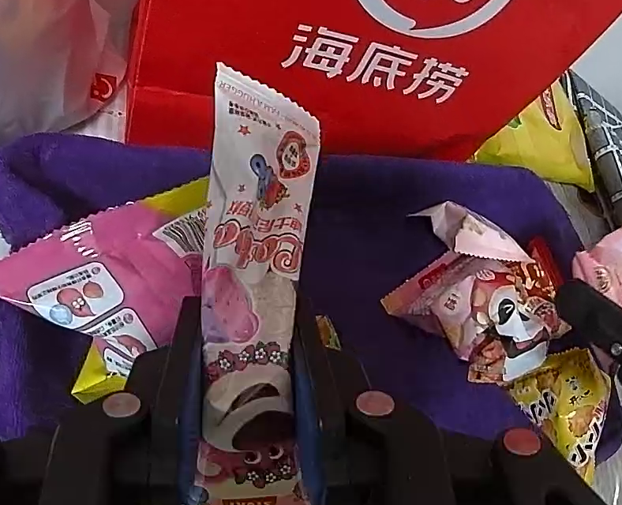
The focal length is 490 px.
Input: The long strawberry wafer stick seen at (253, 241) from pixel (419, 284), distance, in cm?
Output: About 18.3 cm.
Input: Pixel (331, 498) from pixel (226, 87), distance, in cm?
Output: About 9.0 cm.
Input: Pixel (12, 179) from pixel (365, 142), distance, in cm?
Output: About 18.5 cm.
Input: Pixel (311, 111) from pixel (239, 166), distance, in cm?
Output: About 14.3 cm.
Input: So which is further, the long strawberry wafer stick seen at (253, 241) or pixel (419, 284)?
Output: Looks like pixel (419, 284).
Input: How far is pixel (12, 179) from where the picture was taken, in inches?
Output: Somewhere near 6.5 in.
